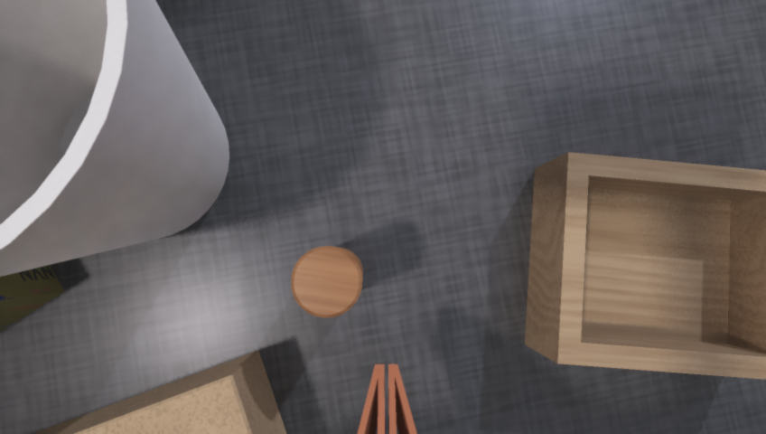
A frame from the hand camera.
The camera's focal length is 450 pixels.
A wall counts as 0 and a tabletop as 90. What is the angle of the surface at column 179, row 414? 90 deg
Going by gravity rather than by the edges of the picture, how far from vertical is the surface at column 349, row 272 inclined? 90 deg
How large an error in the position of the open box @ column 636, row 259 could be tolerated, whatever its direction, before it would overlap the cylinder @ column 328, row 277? 6.3 cm
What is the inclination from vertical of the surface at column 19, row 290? 0 deg
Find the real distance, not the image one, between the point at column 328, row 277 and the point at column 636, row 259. 11.8 cm
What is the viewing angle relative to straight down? 5 deg
